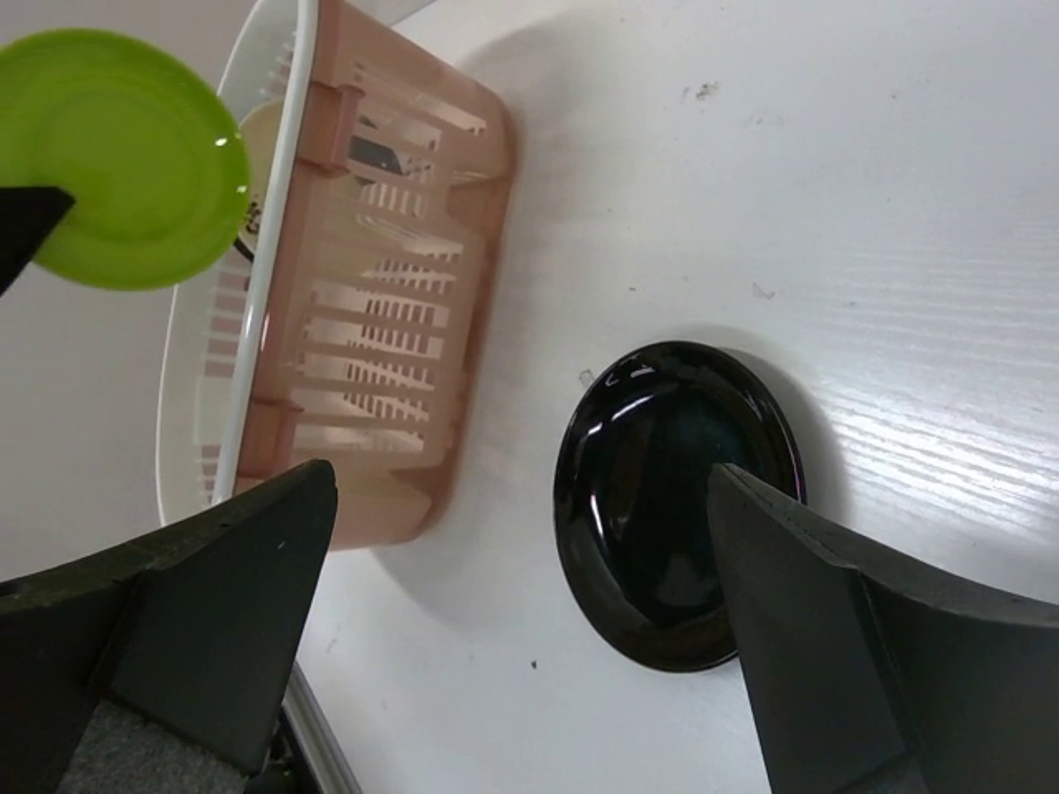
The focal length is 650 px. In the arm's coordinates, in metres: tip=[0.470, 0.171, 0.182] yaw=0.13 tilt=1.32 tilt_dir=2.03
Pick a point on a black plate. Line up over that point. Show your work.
Black plate: at (679, 409)
Spot straight below the gripper: (863, 518)
Error right in the image ≈ -0.073 m
Error up in the image ≈ 0.055 m
Image right, in the arm's axes = (cos(yaw), sin(yaw)) = (cos(0.13), sin(0.13)) = (0.992, 0.130)
Image up, in the arm's axes = (-sin(yaw), cos(yaw)) = (-0.130, 0.992)
Move = error right × image right + error up × image up = -0.073 × (0.992, 0.130) + 0.055 × (-0.130, 0.992) = (-0.080, 0.045) m
Goal = tip + move = (0.470, 0.171) + (-0.080, 0.045) = (0.390, 0.216) m
Distance to move = √((-0.080)² + 0.045²) = 0.092 m
Lined up before the move (within 0.02 m)? 0.092 ≥ 0.02, so no
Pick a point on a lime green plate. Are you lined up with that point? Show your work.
Lime green plate: at (108, 119)
Spot straight below the gripper: (863, 518)
Error right in the image ≈ -0.305 m
Error up in the image ≈ 0.247 m
Image right, in the arm's axes = (cos(yaw), sin(yaw)) = (cos(0.13), sin(0.13)) = (0.992, 0.130)
Image up, in the arm's axes = (-sin(yaw), cos(yaw)) = (-0.130, 0.992)
Move = error right × image right + error up × image up = -0.305 × (0.992, 0.130) + 0.247 × (-0.130, 0.992) = (-0.335, 0.205) m
Goal = tip + move = (0.470, 0.171) + (-0.335, 0.205) = (0.135, 0.376) m
Distance to move = √((-0.335)² + 0.205²) = 0.393 m
Lined up (within 0.02 m)? 0.393 ≥ 0.02, so no
